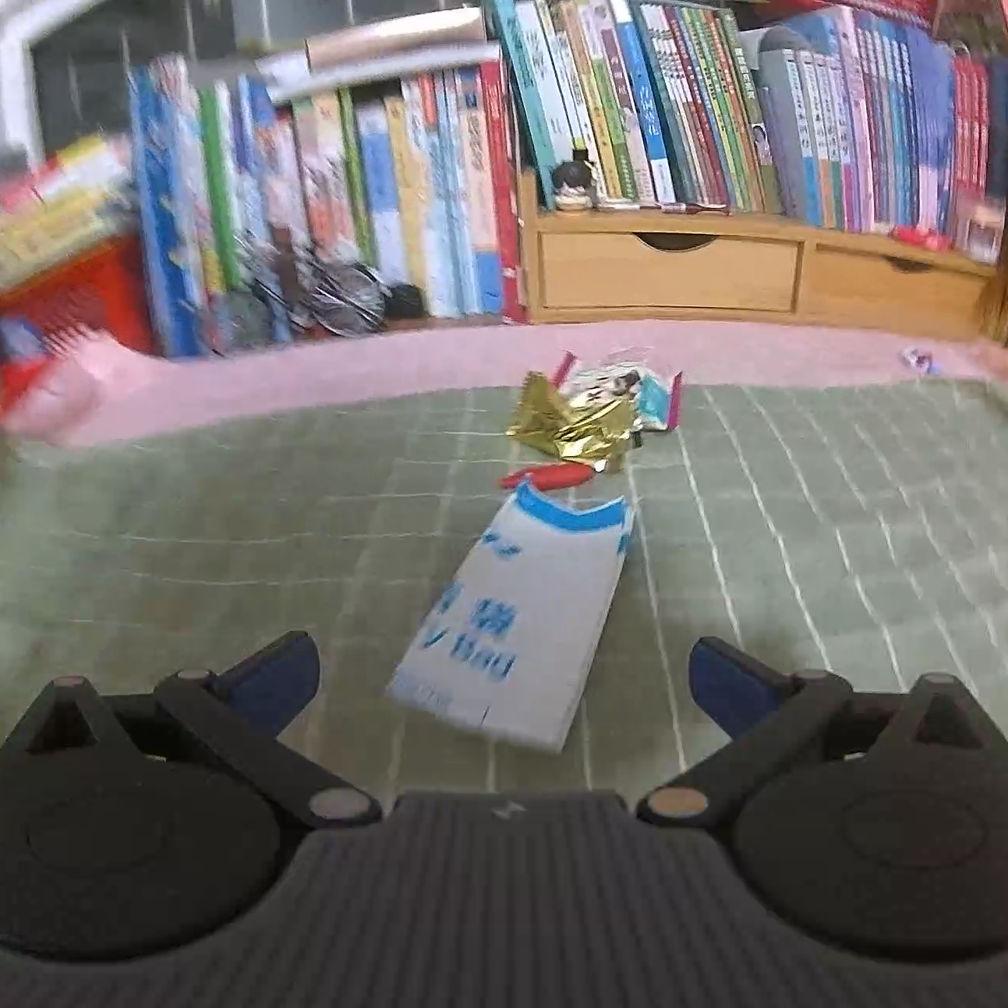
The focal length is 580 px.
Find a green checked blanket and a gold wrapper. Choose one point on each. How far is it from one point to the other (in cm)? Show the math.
Green checked blanket: pixel (878, 536), depth ≈ 22.9 cm
Gold wrapper: pixel (588, 434), depth ≈ 28.9 cm
Offset in the image plane ≈ 14.0 cm
Depth offset = 28.9 - 22.9 = 6.0 cm
Distance = √(offset in the image plane² + depth offset²) = √(14.0² + 6.0²) = 15.2 cm
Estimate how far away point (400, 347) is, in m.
0.45
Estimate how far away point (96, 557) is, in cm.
24.9
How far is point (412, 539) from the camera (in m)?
0.25
